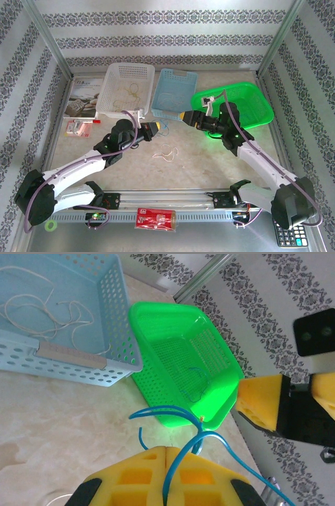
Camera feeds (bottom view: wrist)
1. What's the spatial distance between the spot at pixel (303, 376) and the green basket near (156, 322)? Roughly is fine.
~46 centimetres
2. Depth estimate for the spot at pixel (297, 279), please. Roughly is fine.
~60 centimetres
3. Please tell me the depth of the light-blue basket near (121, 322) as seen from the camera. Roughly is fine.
~37 centimetres
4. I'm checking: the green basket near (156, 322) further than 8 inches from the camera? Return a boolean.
true
